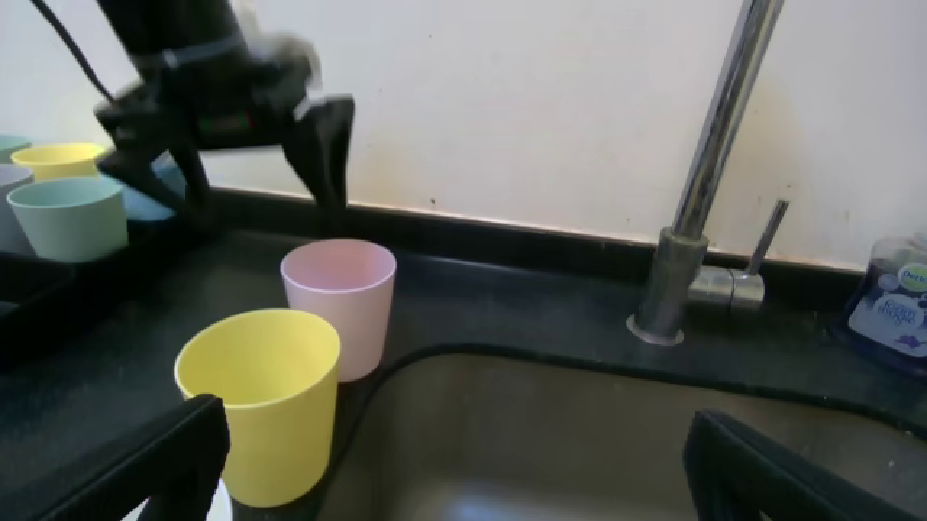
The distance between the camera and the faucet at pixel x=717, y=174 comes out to 0.344 m.
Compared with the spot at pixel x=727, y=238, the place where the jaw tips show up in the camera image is lower.
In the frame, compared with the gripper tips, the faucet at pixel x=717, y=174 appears higher.
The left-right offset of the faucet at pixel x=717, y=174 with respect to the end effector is 0.182 m to the right.
